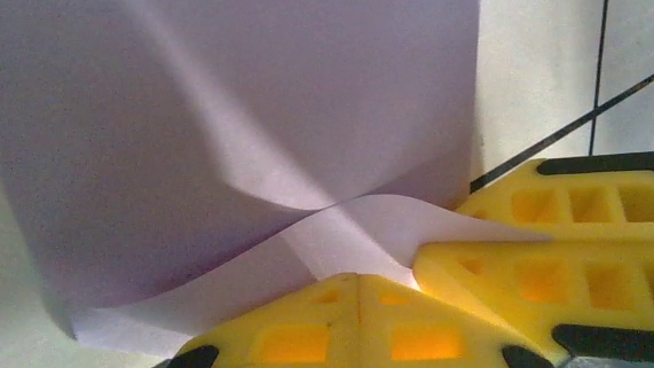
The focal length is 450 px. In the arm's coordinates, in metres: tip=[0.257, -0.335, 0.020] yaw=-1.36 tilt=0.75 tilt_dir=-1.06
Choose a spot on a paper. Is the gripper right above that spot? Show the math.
Paper: pixel (269, 26)
Spot straight below the gripper: (327, 280)
Error right in the image ≈ -0.011 m
Error up in the image ≈ 0.054 m
Image right, in the arm's axes = (cos(yaw), sin(yaw)) = (cos(-1.36), sin(-1.36)) = (0.209, -0.978)
Image up, in the arm's axes = (-sin(yaw), cos(yaw)) = (0.978, 0.209)
Move = error right × image right + error up × image up = -0.011 × (0.209, -0.978) + 0.054 × (0.978, 0.209) = (0.051, 0.022) m
Target = tip + move = (0.257, -0.335) + (0.051, 0.022) = (0.308, -0.313) m
Distance to move = √(0.051² + 0.022²) = 0.056 m
Lined up (within 0.02 m)? 0.056 ≥ 0.02, so no
